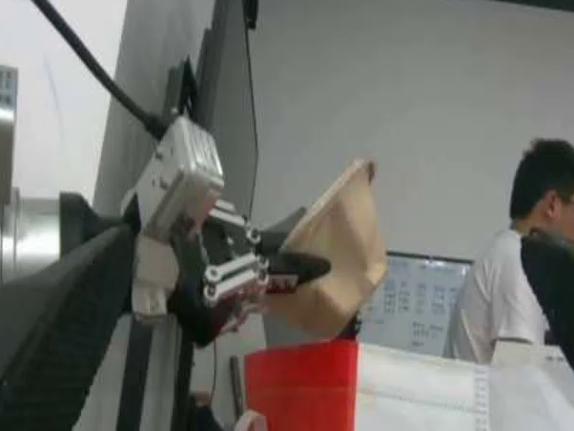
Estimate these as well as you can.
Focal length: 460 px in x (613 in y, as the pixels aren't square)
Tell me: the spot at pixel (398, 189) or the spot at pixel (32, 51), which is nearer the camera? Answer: spot at pixel (32, 51)
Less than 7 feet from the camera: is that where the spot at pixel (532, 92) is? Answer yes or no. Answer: No.
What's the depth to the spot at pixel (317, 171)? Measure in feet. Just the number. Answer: 10.6
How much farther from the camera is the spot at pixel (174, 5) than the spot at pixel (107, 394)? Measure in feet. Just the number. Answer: 1.0
